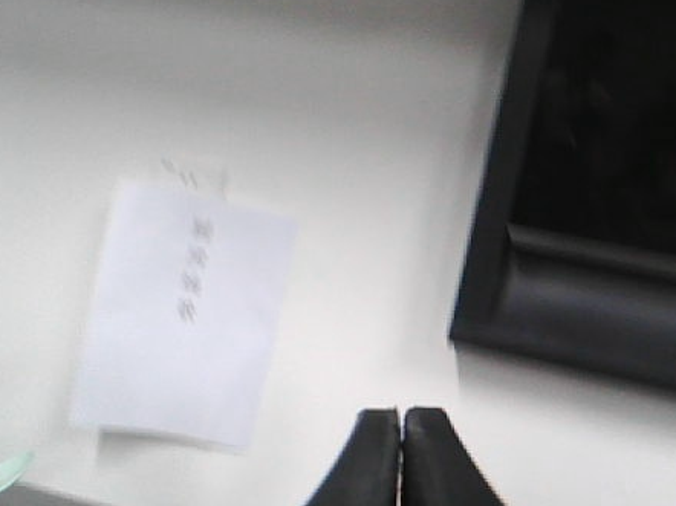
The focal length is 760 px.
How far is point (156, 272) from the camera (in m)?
0.84
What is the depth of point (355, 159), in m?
0.83
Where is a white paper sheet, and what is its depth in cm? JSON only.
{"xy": [193, 266], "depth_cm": 85.0}
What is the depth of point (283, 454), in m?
0.88
